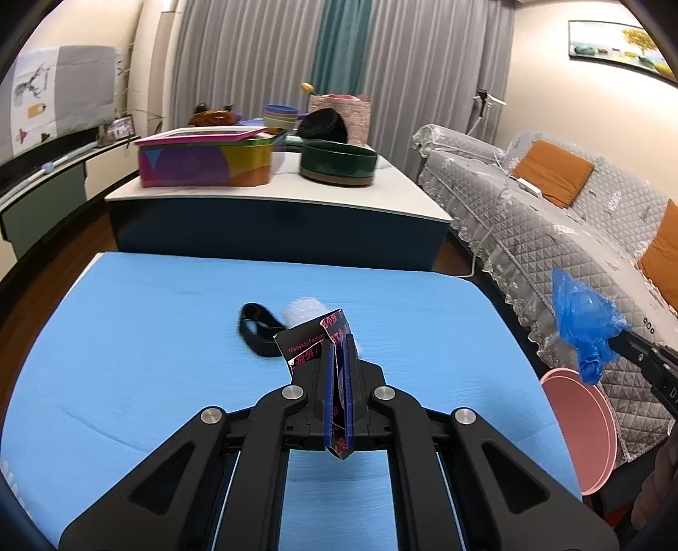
The range from the camera to the spot at <341, 79> is 62.3 inches.
Of the two, the spot at <243, 229> and the spot at <403, 332>, the farther is the spot at <243, 229>.
Depth-wise, of the spot at <501, 181> and the spot at <403, 375>, the nearer is the spot at <403, 375>.
Measured from the camera, the farther of the spot at <554, 236> and the spot at <162, 313> is the spot at <554, 236>.
